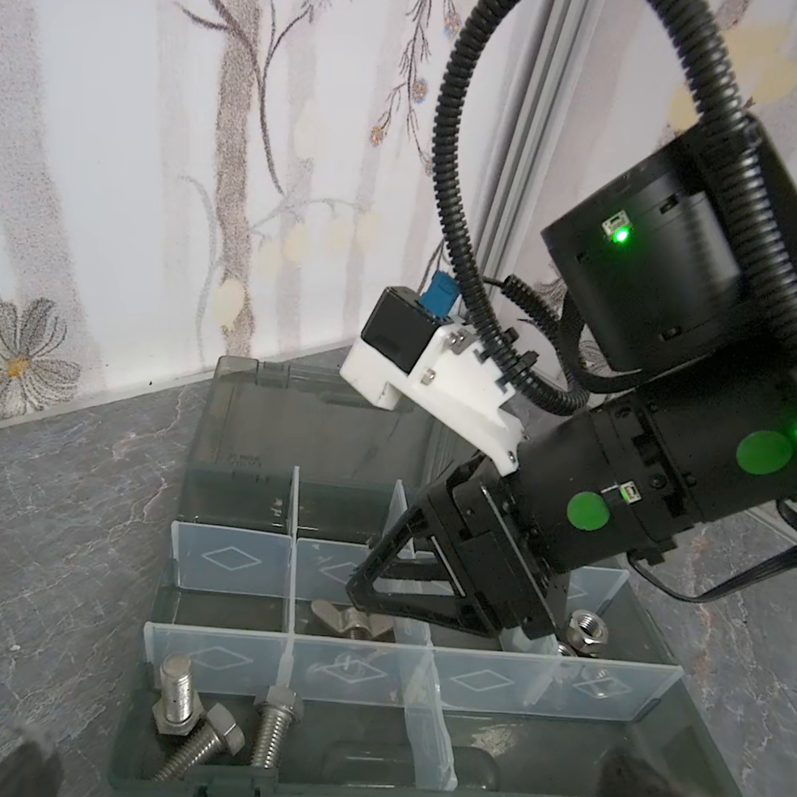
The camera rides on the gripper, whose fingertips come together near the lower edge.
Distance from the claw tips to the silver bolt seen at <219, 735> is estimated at 7.4 inches.
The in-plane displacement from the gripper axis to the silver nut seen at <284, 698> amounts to 0.8 inches to the left and 5.5 inches down.
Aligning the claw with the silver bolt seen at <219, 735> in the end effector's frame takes 1.9 inches to the left and 5.5 inches down.
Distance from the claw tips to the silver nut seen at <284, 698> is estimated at 7.6 inches.
